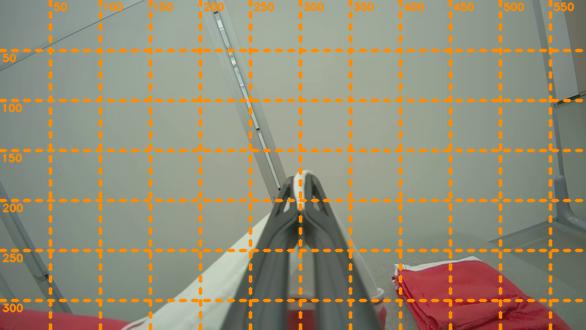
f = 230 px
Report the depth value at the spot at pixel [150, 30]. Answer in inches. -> 28.6in
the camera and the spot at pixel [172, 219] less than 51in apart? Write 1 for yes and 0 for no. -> 1
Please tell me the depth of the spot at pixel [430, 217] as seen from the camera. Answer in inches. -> 31.7in
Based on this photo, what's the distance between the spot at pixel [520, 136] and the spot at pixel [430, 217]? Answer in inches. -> 16.5in
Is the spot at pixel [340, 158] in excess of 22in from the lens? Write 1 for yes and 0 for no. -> 1
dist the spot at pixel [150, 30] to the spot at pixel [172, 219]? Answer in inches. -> 25.7in
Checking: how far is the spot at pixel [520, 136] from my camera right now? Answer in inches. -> 29.7in
